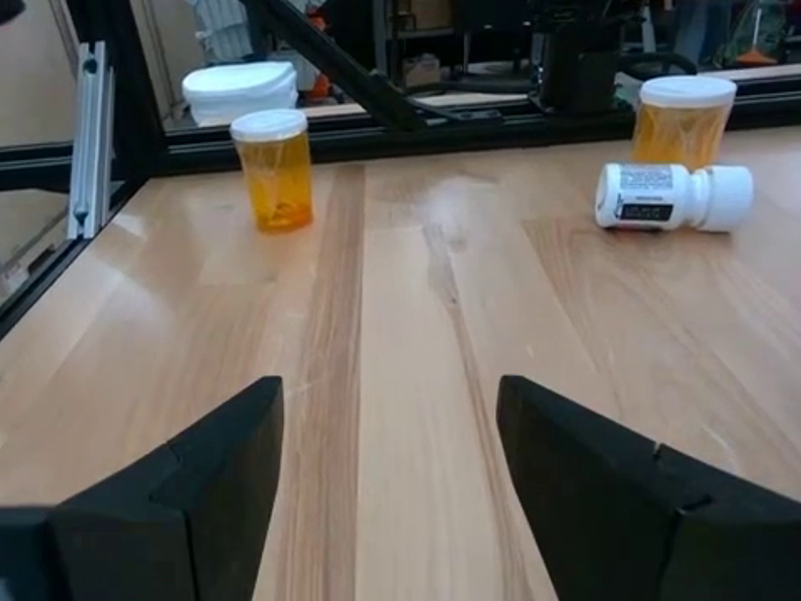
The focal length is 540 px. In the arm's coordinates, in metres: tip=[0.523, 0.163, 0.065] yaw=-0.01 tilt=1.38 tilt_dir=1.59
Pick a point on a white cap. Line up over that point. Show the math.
White cap: at (266, 126)
Where the gripper would land: (410, 595)
Offset right in the picture ≈ -0.054 m
Offset up in the picture ≈ 0.237 m
Picture right, in the arm's axes = (cos(yaw), sin(yaw)) = (cos(-0.01), sin(-0.01)) = (1.000, -0.010)
Picture up, in the arm's axes = (-sin(yaw), cos(yaw)) = (0.010, 1.000)
Move = offset right × picture right + offset up × picture up = -0.054 × (1.000, -0.010) + 0.237 × (0.010, 1.000) = (-0.052, 0.238) m
Target = tip + move = (0.523, 0.163) + (-0.052, 0.238) = (0.471, 0.401) m
Distance to move = √((-0.052)² + 0.238²) = 0.244 m
Lined up already (within 0.02 m)? 0.244 ≥ 0.02, so no
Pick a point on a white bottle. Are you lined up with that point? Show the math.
White bottle: at (653, 197)
Where the gripper would land: (410, 595)
Offset right in the picture ≈ 0.146 m
Offset up in the picture ≈ 0.182 m
Picture right, in the arm's axes = (cos(yaw), sin(yaw)) = (cos(-0.01), sin(-0.01)) = (1.000, -0.010)
Picture up, in the arm's axes = (-sin(yaw), cos(yaw)) = (0.010, 1.000)
Move = offset right × picture right + offset up × picture up = 0.146 × (1.000, -0.010) + 0.182 × (0.010, 1.000) = (0.148, 0.181) m
Target = tip + move = (0.523, 0.163) + (0.148, 0.181) = (0.671, 0.344) m
Distance to move = √(0.148² + 0.181²) = 0.234 m
Lined up (within 0.02 m)? 0.234 ≥ 0.02, so no
